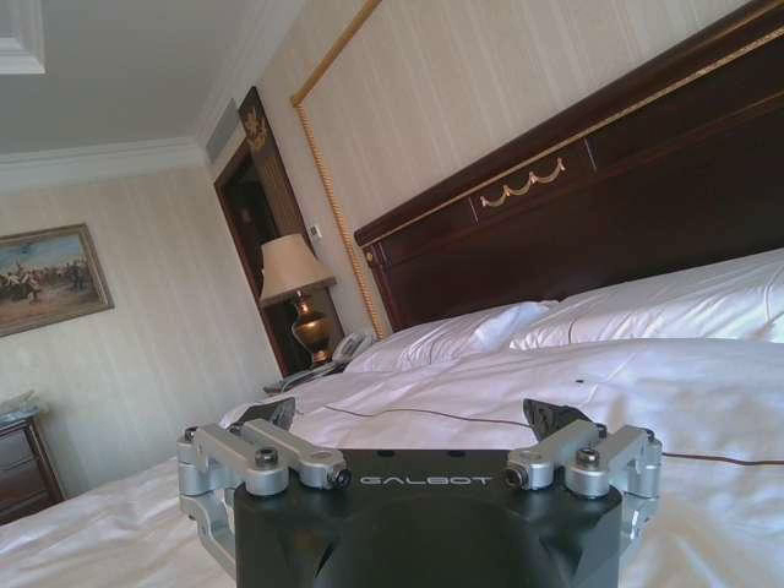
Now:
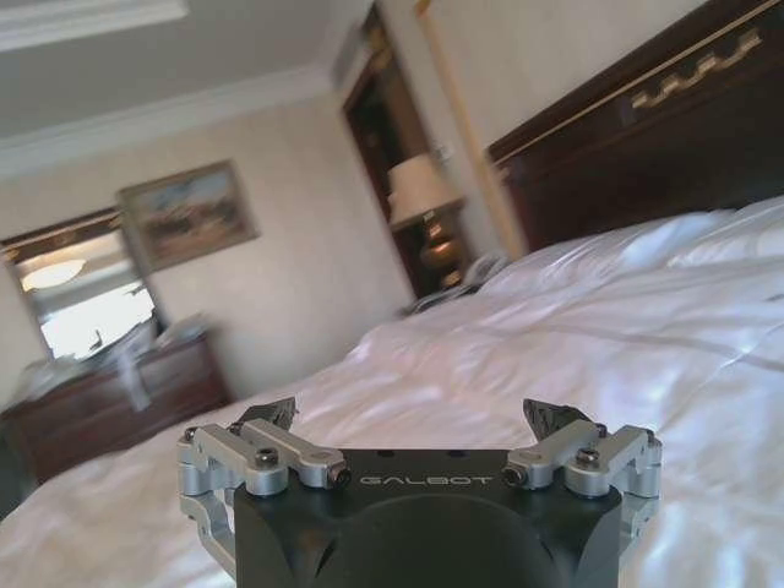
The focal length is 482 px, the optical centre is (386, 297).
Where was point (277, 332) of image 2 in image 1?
[126, 414]
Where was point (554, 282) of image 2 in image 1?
[414, 361]
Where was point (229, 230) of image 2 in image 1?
[77, 300]
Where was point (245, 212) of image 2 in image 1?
[98, 281]
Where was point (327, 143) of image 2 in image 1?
[197, 215]
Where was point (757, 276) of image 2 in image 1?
[568, 361]
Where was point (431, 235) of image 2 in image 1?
[302, 312]
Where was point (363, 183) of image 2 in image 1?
[233, 257]
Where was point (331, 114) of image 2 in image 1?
[203, 187]
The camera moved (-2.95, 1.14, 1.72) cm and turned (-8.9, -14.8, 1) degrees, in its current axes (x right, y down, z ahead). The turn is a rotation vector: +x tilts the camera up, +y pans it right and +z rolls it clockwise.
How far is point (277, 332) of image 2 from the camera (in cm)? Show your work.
In image 1: (126, 414)
Lens distortion: small
Without the rotation = (126, 414) rotated by (8.9, 14.8, -1) degrees = (275, 332)
Shift in x = 275 − 277 = -2 px, too small to triangulate
Depth by eye ≈ 362.2 cm
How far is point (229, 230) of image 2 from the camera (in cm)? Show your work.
In image 1: (77, 300)
Lens distortion: small
Without the rotation = (77, 300) rotated by (8.9, 14.8, -1) degrees = (228, 232)
Shift in y = 232 − 230 = 2 px, too small to triangulate
Depth by eye ≈ 353.8 cm
